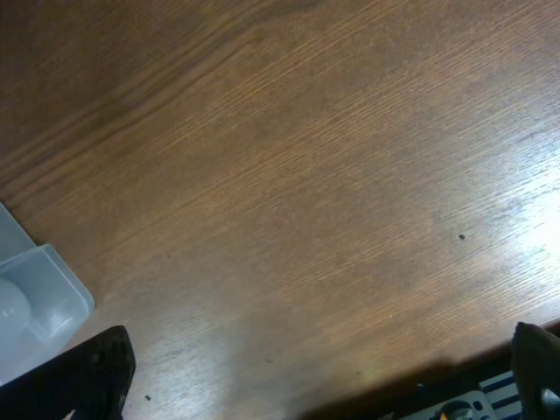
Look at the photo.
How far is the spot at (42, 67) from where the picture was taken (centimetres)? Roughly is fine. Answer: 29
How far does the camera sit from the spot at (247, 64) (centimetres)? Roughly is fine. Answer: 27
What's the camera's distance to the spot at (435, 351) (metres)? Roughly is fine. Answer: 0.32
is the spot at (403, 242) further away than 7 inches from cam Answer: yes
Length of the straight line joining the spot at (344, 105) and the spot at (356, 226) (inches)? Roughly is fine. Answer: 4
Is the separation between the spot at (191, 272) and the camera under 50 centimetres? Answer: yes
